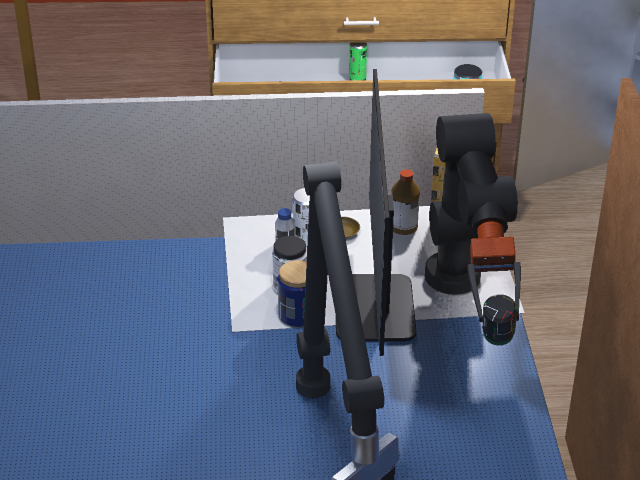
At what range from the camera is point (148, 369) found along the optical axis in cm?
278.6

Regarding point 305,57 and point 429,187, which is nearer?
point 429,187

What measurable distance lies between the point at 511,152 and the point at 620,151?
1.750m

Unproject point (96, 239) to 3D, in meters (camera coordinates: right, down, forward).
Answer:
(-0.584, -0.001, 3.555)

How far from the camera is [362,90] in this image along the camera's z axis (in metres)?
3.885

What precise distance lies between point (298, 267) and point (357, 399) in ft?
2.414

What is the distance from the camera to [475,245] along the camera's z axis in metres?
2.703

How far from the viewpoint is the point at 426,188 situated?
3.522 meters

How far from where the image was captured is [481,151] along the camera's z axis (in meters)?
2.764

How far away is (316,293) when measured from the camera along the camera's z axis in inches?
99.97

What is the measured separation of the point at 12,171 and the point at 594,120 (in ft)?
6.716

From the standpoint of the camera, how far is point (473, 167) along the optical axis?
276.2 centimetres

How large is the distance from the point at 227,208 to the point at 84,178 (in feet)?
1.222

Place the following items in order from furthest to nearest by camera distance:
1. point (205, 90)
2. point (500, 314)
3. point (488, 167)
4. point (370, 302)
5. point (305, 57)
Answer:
point (205, 90) → point (305, 57) → point (370, 302) → point (488, 167) → point (500, 314)

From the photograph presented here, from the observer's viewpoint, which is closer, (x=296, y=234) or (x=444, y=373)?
(x=444, y=373)

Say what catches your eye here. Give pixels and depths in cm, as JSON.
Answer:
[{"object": "bottle", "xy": [405, 204], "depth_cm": 310.7}]

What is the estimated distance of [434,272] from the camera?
9.808ft

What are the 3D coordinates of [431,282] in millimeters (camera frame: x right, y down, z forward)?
(245, 93, 2990)
